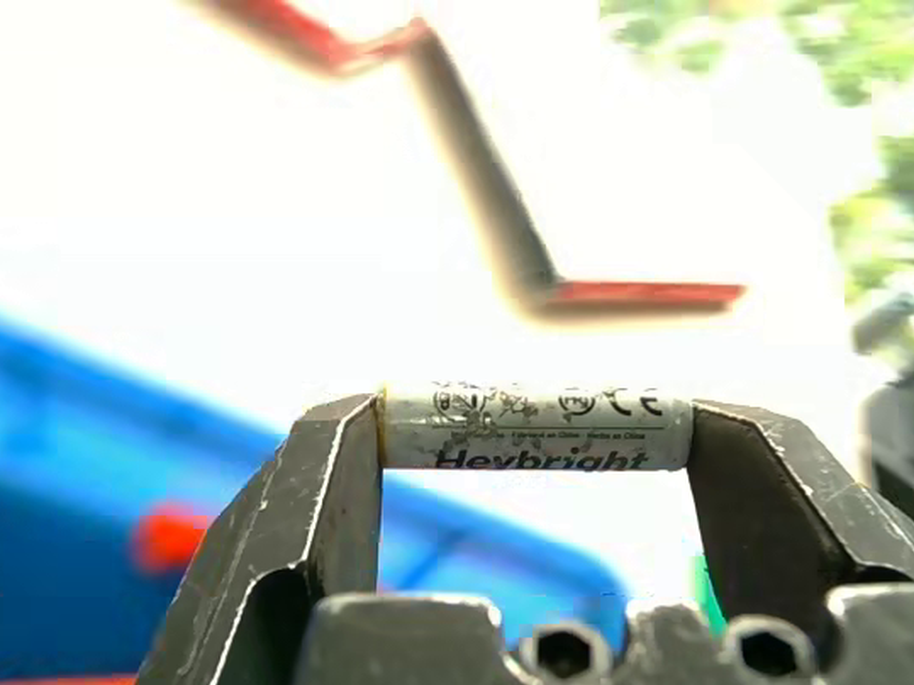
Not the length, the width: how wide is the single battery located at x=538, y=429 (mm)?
About 13 mm

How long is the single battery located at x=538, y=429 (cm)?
About 4.8 cm

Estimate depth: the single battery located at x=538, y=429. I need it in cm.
About 10.5 cm

